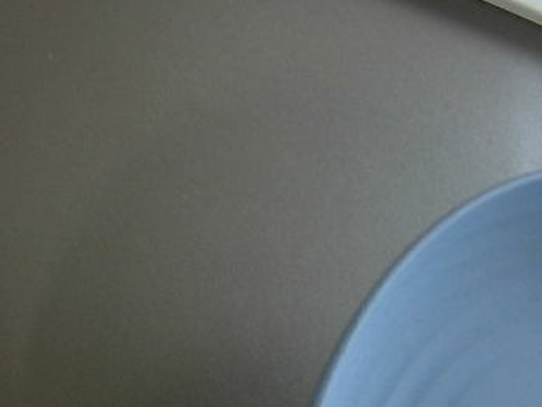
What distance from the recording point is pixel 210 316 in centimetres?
23.6

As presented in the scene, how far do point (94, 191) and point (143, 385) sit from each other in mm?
62

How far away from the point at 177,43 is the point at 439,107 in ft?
0.392

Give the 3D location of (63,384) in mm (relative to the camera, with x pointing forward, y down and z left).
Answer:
(206, 52, 60)

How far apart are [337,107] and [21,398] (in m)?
0.156

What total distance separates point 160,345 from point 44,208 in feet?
0.181

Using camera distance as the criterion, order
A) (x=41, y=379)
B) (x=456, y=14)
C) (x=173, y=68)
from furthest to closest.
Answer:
(x=456, y=14), (x=173, y=68), (x=41, y=379)

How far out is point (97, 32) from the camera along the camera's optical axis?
0.770 ft

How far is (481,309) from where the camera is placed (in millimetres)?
197

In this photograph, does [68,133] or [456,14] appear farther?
[456,14]

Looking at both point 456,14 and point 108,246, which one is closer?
point 108,246

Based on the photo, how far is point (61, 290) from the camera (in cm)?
21.2

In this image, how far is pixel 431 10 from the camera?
319 mm

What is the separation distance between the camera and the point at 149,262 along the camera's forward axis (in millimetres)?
228

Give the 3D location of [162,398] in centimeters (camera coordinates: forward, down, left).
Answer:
(22.2, 6.0, 3.4)

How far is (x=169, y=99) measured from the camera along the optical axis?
0.799 feet

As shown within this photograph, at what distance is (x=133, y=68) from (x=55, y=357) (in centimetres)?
9.7

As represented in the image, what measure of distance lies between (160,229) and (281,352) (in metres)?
0.060

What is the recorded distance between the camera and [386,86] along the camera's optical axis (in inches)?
11.69

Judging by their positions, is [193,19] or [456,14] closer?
[193,19]

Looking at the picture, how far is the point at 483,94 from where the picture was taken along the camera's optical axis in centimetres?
32.6

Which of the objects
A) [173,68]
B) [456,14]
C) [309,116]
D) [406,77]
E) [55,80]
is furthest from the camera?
[456,14]

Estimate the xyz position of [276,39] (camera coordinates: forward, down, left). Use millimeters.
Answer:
(272, -60, -2)
